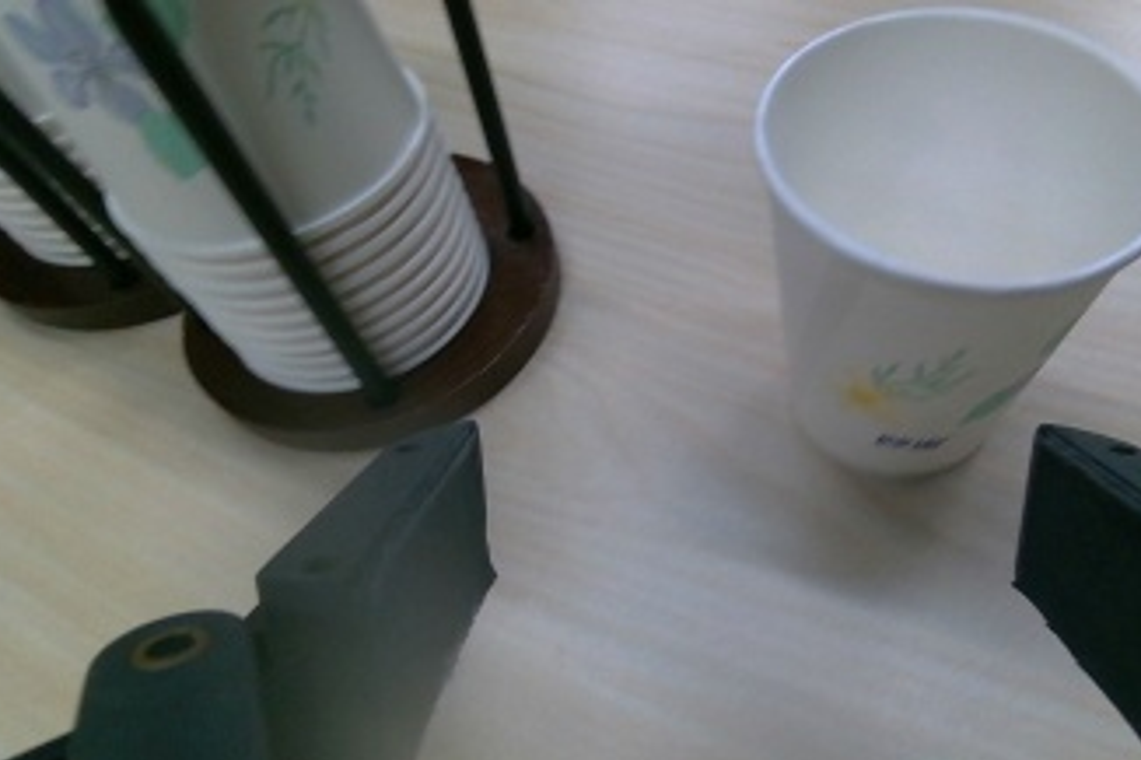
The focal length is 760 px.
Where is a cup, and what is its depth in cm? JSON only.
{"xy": [971, 155], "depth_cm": 16.4}
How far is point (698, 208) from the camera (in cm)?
23.8
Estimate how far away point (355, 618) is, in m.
0.07
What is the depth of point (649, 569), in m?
0.18
